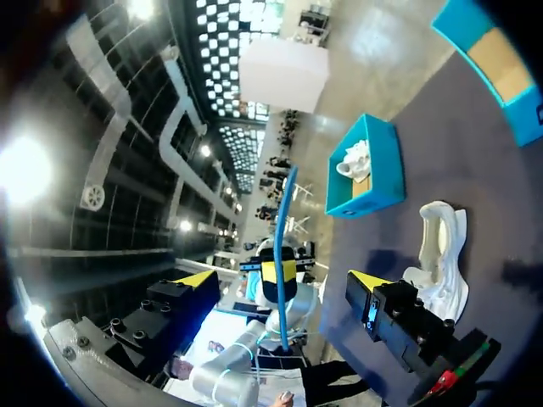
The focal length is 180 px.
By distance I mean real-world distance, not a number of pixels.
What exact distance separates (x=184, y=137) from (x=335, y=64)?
19.328ft

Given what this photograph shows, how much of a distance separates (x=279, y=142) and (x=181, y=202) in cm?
477.1

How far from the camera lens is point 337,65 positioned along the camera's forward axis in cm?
344.3

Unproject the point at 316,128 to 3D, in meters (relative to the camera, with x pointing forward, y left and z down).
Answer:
(5.045, -1.003, -2.468)

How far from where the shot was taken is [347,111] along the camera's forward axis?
2834 millimetres

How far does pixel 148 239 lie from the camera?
470.8 cm

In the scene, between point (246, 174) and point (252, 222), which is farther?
point (246, 174)

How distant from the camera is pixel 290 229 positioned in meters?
4.727

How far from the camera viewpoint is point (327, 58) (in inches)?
167.79

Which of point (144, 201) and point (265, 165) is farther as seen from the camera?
point (265, 165)

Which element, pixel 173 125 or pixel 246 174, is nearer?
pixel 173 125

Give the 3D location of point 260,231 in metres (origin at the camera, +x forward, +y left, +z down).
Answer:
(7.226, 0.955, 0.917)

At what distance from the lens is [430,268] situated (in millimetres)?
259

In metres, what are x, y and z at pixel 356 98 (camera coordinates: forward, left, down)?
(2.456, -1.257, -1.885)

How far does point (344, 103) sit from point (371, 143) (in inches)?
130.61

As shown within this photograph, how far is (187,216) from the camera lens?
6.746 meters

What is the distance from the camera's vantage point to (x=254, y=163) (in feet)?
25.976

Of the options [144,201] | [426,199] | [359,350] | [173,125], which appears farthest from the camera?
[173,125]

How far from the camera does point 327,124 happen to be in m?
3.934

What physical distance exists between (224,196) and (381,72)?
7.638m

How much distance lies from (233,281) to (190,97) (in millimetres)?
7303

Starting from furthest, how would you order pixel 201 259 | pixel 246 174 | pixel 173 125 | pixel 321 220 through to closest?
pixel 246 174, pixel 201 259, pixel 173 125, pixel 321 220

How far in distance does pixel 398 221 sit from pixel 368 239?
177 mm
